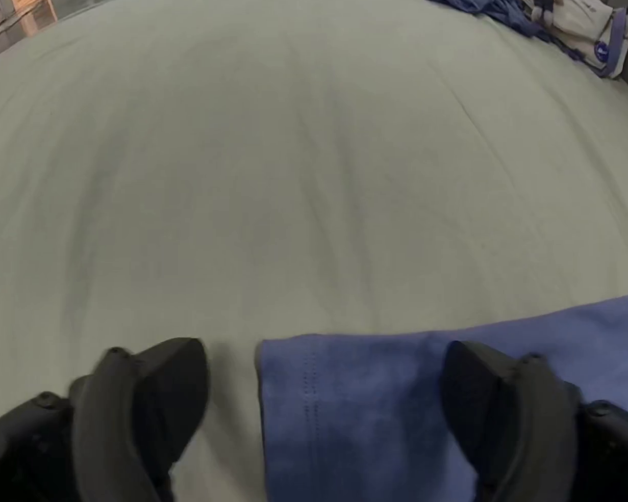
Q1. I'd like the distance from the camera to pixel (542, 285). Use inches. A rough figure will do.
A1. 5 in

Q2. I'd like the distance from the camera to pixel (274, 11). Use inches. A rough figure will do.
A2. 9 in

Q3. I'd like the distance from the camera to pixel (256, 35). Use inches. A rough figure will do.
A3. 8 in

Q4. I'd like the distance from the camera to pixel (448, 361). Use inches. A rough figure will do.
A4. 4 in

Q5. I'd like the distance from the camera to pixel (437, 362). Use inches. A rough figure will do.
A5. 4 in

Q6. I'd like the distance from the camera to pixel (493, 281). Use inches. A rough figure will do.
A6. 5 in

